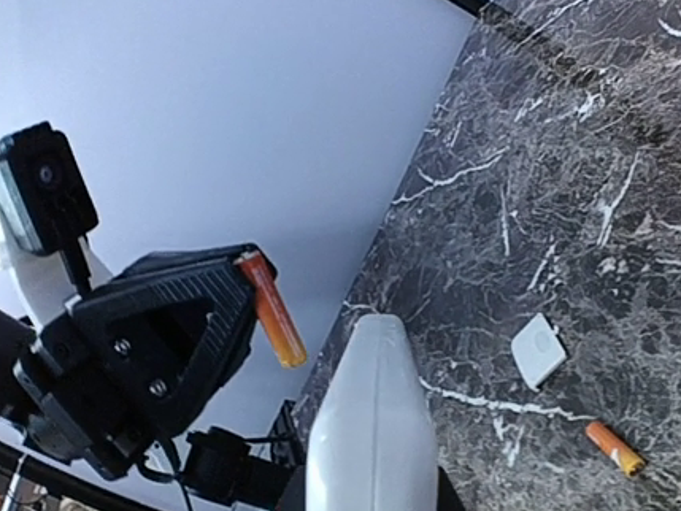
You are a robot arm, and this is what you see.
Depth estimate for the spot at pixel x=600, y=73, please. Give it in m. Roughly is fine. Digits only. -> 0.40
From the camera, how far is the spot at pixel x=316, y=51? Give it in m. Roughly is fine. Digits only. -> 0.79
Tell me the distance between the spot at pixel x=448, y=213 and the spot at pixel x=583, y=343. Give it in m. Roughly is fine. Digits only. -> 0.29
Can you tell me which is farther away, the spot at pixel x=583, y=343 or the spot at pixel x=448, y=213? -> spot at pixel x=448, y=213
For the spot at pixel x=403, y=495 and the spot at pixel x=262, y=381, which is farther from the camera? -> spot at pixel x=262, y=381
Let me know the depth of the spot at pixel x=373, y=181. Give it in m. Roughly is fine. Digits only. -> 0.83
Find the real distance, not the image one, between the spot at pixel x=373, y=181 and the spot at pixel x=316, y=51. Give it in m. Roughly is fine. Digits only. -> 0.22
